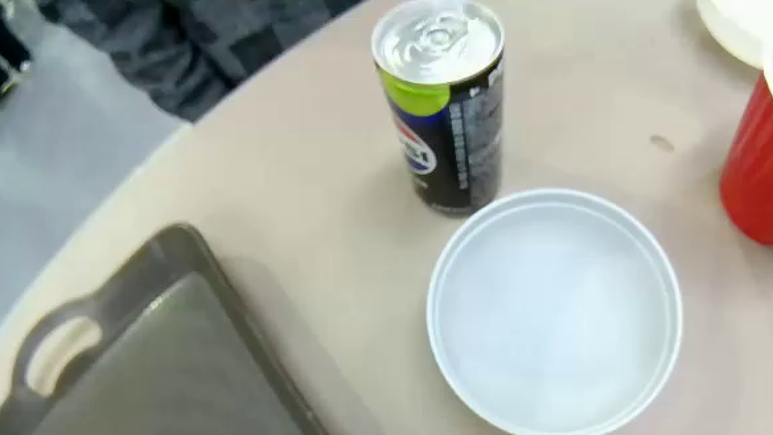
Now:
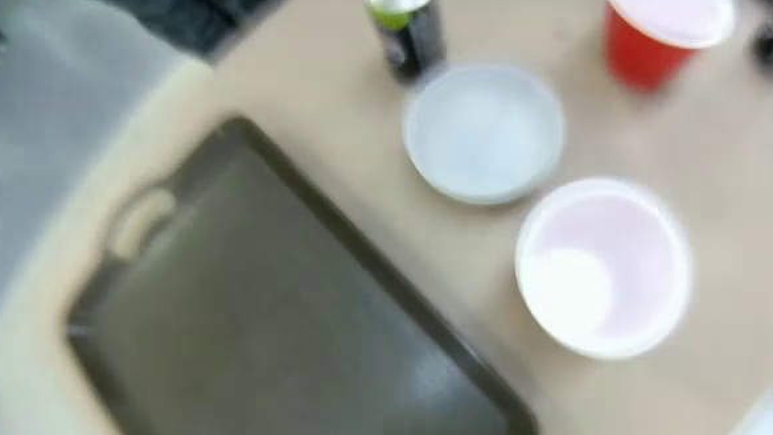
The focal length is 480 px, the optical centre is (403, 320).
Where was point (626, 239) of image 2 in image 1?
out of view
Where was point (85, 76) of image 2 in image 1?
[99, 118]
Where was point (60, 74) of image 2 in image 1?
[75, 112]
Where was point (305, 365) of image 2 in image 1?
out of view
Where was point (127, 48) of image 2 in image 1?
[145, 96]
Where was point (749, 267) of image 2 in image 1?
out of view
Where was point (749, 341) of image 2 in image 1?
out of view
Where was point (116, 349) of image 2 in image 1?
out of view
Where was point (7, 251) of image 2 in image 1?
out of view
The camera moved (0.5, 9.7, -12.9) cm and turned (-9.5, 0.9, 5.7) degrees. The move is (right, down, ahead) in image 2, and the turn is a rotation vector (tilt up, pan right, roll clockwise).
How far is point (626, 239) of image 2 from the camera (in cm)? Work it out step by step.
In image 1: out of view, so can't triangulate
Depth by eye ≈ 28.0 cm
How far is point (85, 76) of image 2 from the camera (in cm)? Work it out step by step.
In image 1: (99, 118)
Lens distortion: too large to triangulate
Depth by eye ≈ 140.6 cm
